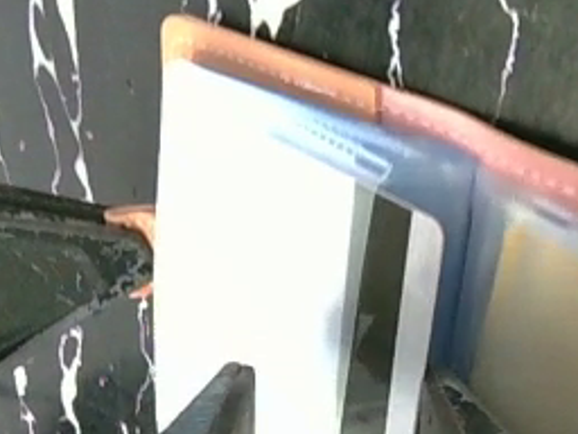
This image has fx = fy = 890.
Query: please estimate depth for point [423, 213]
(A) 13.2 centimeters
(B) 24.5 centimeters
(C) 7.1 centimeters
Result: A
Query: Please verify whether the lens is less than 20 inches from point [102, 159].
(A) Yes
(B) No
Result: A
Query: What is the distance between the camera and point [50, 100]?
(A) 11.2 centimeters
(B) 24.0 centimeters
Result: B
